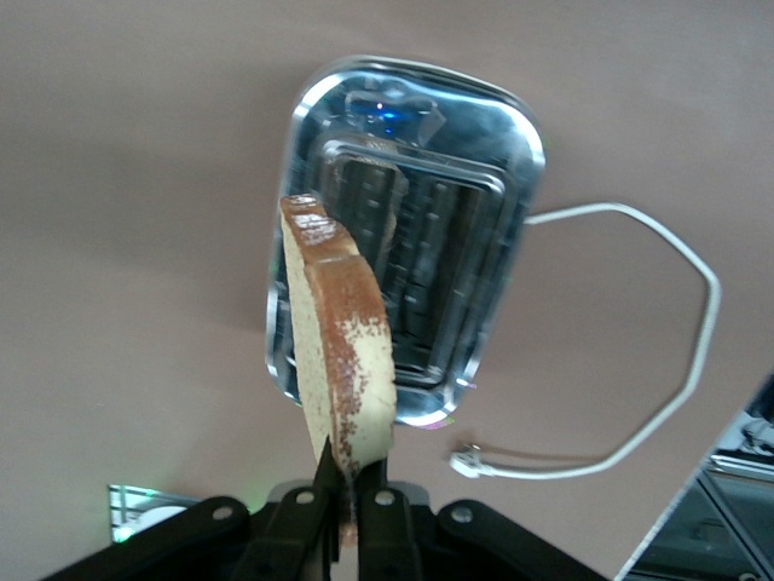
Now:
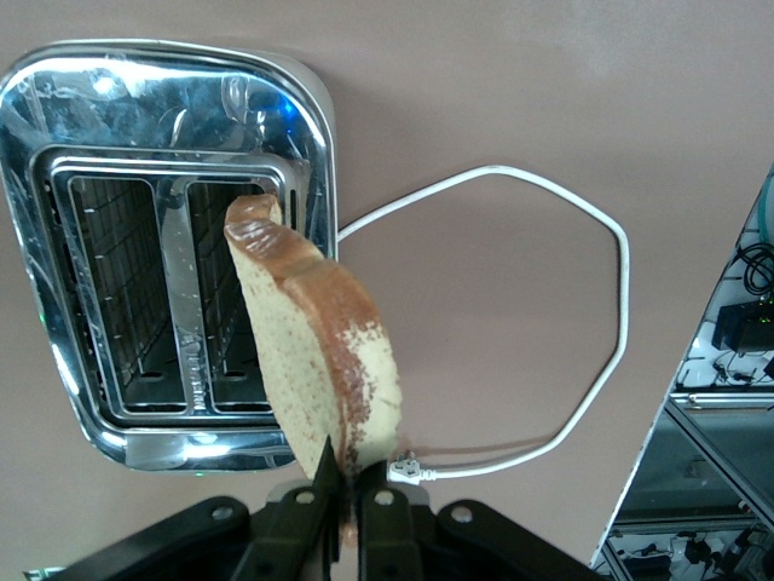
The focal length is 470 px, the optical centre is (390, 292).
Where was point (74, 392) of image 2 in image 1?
[271, 330]
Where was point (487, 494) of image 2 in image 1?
[531, 500]
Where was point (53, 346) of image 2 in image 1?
[269, 291]
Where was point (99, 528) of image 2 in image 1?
[182, 459]
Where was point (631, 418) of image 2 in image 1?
[681, 455]
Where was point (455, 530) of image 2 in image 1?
on the gripper
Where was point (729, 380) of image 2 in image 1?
[756, 449]
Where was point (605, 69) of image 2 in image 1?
[734, 137]
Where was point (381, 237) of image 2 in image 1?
hidden
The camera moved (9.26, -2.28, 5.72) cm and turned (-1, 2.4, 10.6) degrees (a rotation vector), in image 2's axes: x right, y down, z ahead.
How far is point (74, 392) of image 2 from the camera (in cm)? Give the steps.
In image 1: (271, 330)
Lens distortion: small
With the camera's turn undone = (271, 330) rotated by (1, -2.4, -10.6) degrees = (259, 345)
Parallax in x = 259 - 74 = 185 px
Pixels from centre = 259 - 390 = -131 px
Depth = (focal length * move right - pixels from centre * move ahead) / parallax = (470 * 9.26 - (-131) * 5.72) / 185 = (4352.2 - (-749.32)) / 185 = 5101.52 / 185 = 27.6 cm
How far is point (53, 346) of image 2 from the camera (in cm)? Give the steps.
In image 1: (269, 291)
Lens distortion: small
With the camera's turn undone = (269, 291) rotated by (1, -2.4, -10.6) degrees = (249, 307)
Parallax in x = 249 - 53 = 196 px
Pixels from centre = 249 - 390 = -141 px
Depth = (focal length * move right - pixels from centre * move ahead) / parallax = (470 * 9.26 - (-141) * 5.72) / 196 = (4352.2 - (-806.52)) / 196 = 5158.72 / 196 = 26.3 cm
